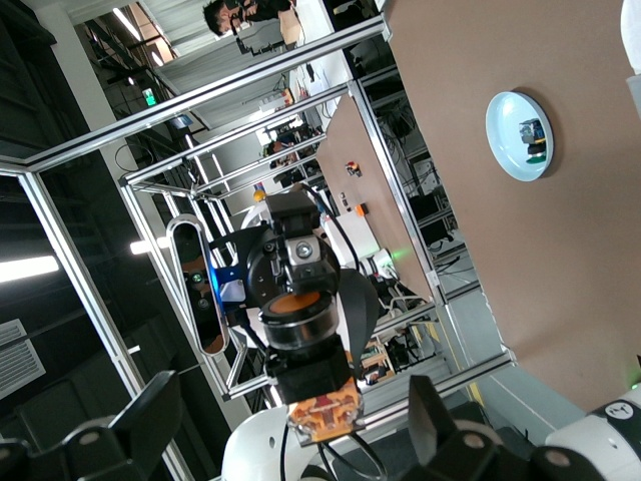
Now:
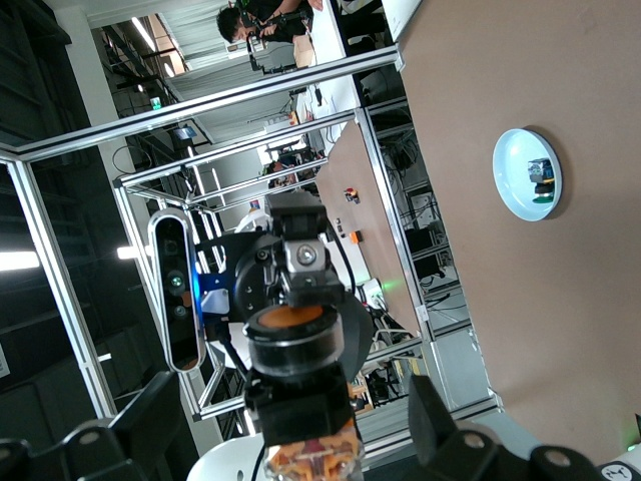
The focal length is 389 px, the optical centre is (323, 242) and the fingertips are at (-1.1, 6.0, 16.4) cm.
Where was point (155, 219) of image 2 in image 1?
[172, 226]
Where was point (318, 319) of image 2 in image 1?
[317, 302]
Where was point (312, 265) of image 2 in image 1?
[310, 257]
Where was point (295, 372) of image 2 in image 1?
[303, 345]
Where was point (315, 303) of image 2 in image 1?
[314, 290]
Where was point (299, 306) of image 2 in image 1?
[301, 293]
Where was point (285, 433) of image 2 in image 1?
[300, 392]
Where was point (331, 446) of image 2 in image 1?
[336, 399]
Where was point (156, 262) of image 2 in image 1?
[177, 262]
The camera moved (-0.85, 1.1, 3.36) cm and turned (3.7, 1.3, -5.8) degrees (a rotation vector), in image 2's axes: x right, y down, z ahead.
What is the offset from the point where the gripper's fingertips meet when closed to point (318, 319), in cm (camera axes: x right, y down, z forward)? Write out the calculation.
In image 1: (317, 302)
Lens distortion: small, but the shift is too small to rely on once the turn is undone
Estimated depth ≈ 14.8 cm
Right of the camera = (x − centre x) × depth ÷ focal length = (318 − 323) × 14.8 ÷ 389 = -0.2 cm
Down from the camera = (y − centre y) × depth ÷ focal length = (319 − 242) × 14.8 ÷ 389 = 2.9 cm
Offset = (right, down, depth) − fingertips = (-0.2, 2.9, 14.8) − (-1.1, 6.0, 16.4) = (0.9, -3.1, -1.6) cm
If I closed now, would that point be between the fingertips? no
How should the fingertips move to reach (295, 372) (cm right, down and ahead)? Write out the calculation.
In image 1: (303, 345)
Lens distortion: small
Corrected for the turn = (303, 345) rotated by (-3.7, -1.3, 5.8) degrees = (282, 369)
Shift in x = 282 − 295 = -13 px
Pixels from centre = 282 − 323 = -41 px
Depth = (focal length × move right − pixels from centre × move ahead) ÷ shift = (389 × (-0.85) − (-41) × 3.36) ÷ (-13) = (-330.65 − (-137.76)) ÷ (-13) = -192.89 ÷ (-13) = 14.8 cm
Right of the camera = (x − centre x) × depth ÷ focal length = (295 − 323) × 14.8 ÷ 389 = -1.1 cm
Down from the camera = (y − centre y) × depth ÷ focal length = (372 − 242) × 14.8 ÷ 389 = 4.9 cm
Offset = (right, down, depth) − fingertips = (-1.1, 4.9, 14.8) − (-1.1, 6.0, 16.4) = (0.0, -1.1, -1.6) cm
If I closed now, would that point be between the fingertips? maybe
